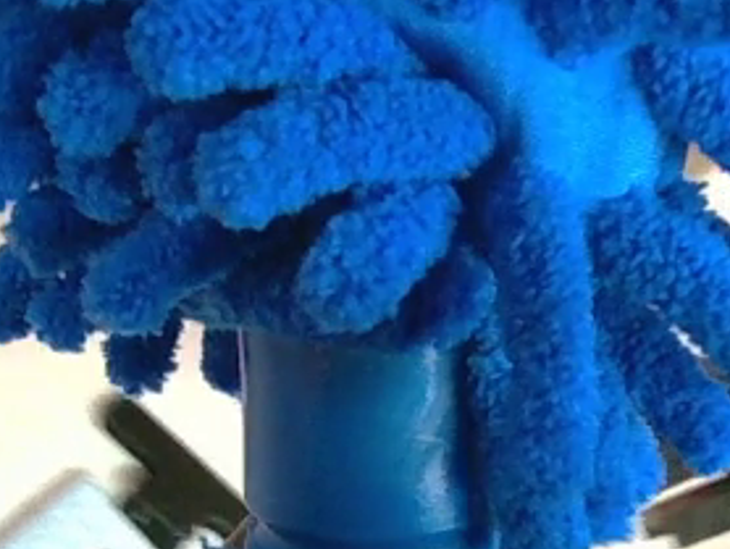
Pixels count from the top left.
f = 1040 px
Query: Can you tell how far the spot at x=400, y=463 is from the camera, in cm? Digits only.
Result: 8.8
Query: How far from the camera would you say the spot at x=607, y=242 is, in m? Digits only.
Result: 0.085
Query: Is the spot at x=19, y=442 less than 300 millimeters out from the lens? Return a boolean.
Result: False
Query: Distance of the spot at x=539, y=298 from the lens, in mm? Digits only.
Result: 81
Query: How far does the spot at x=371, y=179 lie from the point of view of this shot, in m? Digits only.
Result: 0.078
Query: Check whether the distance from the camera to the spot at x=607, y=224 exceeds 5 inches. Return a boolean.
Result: False
